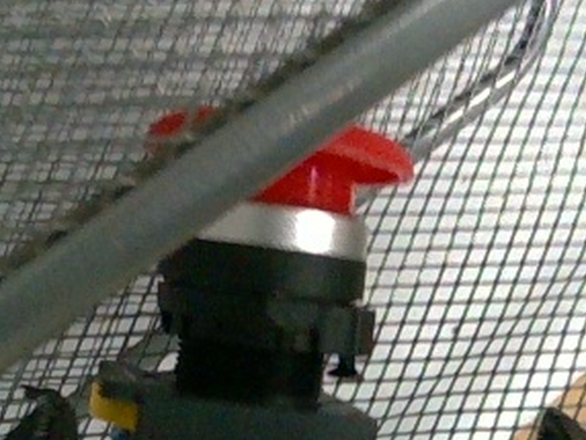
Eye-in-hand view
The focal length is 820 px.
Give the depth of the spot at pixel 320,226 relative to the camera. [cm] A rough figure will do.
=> 10 centimetres
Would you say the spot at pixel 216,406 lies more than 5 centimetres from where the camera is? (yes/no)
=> Yes
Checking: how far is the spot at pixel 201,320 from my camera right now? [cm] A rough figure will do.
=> 10 centimetres
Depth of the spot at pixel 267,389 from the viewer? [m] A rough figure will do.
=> 0.10 metres
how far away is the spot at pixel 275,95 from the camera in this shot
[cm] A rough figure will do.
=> 7 centimetres
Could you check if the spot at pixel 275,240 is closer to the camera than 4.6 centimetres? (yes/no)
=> No
